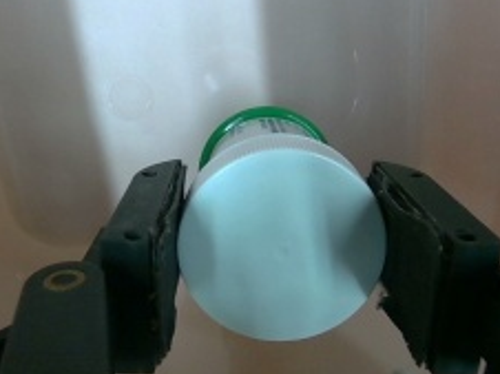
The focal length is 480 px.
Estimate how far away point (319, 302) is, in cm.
7.8
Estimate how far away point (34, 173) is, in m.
0.16
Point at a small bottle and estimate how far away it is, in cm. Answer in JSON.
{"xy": [282, 229], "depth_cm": 7.5}
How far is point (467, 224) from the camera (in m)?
0.07
